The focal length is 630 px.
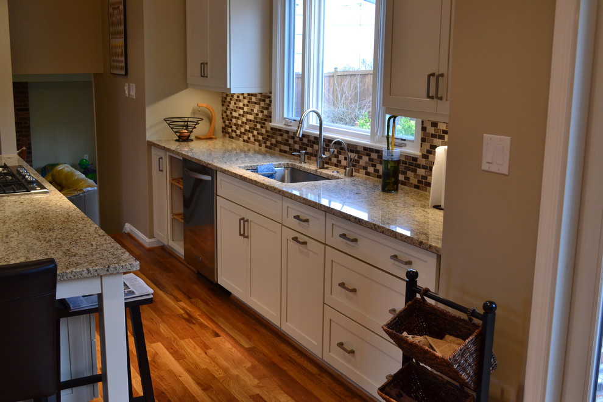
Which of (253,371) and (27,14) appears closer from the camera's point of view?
(253,371)

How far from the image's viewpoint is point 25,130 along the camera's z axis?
26.2 ft

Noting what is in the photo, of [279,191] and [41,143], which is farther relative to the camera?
[41,143]

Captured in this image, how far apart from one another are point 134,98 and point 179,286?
1768mm

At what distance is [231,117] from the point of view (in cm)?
514

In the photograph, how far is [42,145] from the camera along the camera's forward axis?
8156mm

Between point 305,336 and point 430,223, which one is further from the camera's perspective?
point 305,336

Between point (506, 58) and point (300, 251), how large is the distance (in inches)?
61.2

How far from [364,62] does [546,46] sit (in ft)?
6.34

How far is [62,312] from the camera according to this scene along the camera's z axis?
222cm

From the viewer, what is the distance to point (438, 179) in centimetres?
278

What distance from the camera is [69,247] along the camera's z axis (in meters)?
2.17

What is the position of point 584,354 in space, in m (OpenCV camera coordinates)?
(0.83, 0.45, 1.83)

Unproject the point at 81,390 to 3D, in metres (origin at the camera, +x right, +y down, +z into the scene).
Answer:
(-0.91, 0.78, 2.58)

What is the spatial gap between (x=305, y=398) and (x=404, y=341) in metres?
1.11

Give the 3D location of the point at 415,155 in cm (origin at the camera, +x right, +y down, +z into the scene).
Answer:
(59, -24, 321)

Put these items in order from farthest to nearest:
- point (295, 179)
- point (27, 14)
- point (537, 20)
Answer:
point (27, 14)
point (295, 179)
point (537, 20)

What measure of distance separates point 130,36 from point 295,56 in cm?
168

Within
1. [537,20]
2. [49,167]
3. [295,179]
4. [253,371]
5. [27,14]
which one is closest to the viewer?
[537,20]

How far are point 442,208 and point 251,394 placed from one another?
4.04 ft

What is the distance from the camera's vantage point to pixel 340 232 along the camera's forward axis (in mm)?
2801

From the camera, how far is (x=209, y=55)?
4.62 meters

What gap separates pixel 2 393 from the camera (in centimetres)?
178
